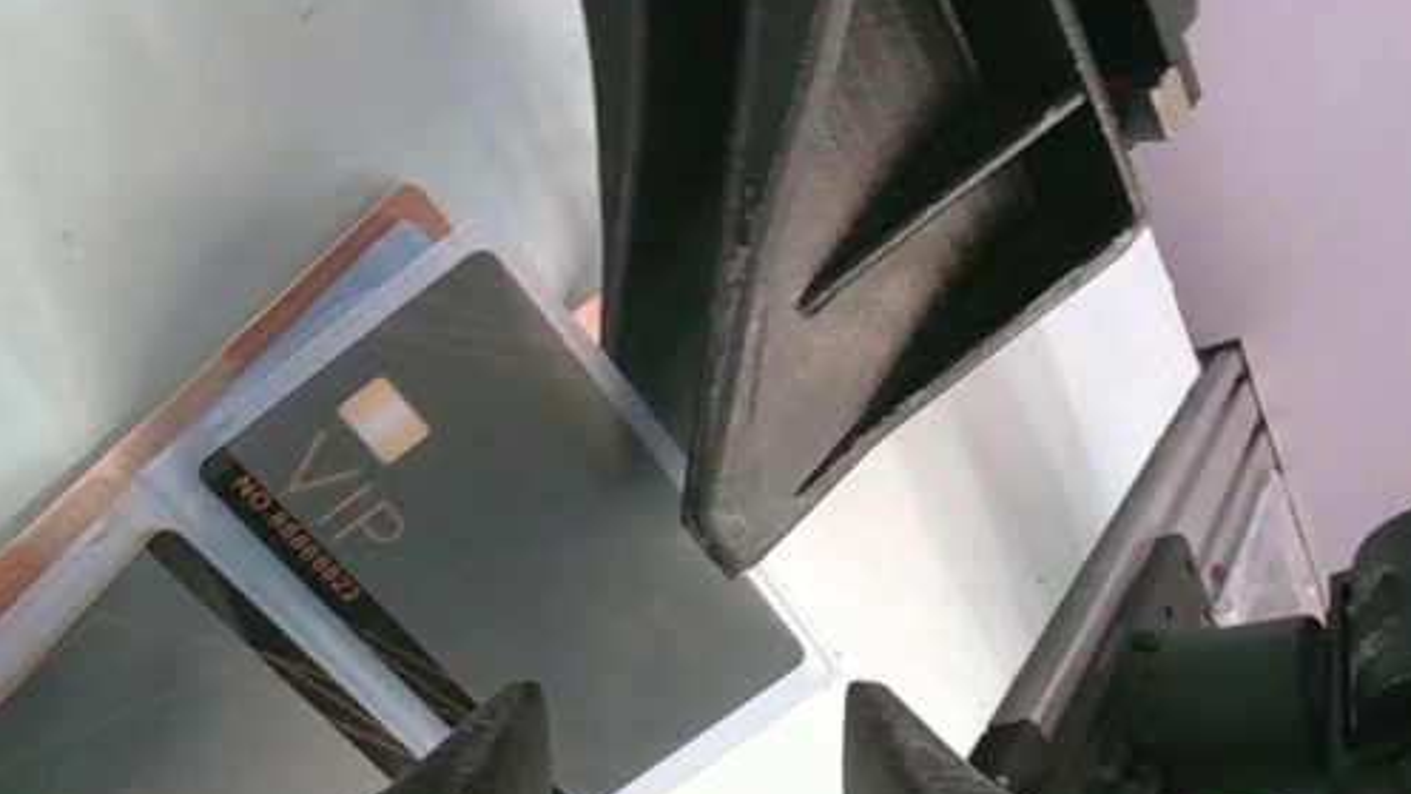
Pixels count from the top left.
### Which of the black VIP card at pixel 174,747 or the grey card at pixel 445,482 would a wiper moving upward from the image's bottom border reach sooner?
the black VIP card

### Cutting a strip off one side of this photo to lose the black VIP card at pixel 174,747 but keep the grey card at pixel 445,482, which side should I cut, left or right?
left

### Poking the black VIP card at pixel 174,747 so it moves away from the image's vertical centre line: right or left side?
right

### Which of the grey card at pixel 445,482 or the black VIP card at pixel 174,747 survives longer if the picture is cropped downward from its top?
the black VIP card

